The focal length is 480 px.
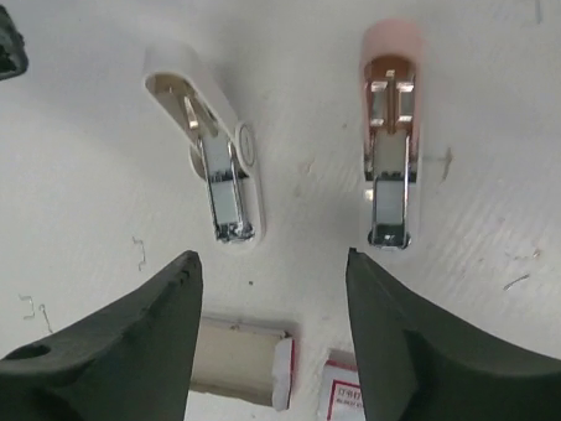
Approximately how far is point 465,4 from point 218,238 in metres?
0.160

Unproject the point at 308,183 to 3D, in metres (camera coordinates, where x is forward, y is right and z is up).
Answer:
(0.243, 0.014, 0.013)

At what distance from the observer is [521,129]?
0.713ft

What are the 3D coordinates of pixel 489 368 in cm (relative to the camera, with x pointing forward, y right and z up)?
(6.2, 2.7, -2.0)

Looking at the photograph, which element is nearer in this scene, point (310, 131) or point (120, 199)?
point (310, 131)

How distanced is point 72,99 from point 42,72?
0.026 metres

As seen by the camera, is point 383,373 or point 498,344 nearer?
point 498,344

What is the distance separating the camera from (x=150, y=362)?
88 millimetres

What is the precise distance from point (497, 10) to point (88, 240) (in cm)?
24.3

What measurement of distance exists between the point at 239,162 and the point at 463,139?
10.6 cm

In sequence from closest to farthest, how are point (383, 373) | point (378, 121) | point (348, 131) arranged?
point (383, 373), point (378, 121), point (348, 131)

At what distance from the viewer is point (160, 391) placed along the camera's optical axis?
0.096 meters

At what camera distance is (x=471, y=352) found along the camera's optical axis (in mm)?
75

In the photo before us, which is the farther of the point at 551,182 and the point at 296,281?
the point at 296,281

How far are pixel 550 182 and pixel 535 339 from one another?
7.2 cm

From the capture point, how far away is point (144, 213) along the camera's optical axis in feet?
0.877

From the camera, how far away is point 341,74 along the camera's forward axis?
0.236m

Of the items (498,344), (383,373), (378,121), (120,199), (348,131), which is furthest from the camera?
(120,199)

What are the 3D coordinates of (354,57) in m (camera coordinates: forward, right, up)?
(0.234, 0.036, 0.075)

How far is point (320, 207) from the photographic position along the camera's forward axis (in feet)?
0.796

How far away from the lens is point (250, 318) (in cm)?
25.5

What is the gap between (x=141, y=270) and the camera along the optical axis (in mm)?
270

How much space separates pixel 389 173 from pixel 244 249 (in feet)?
0.280
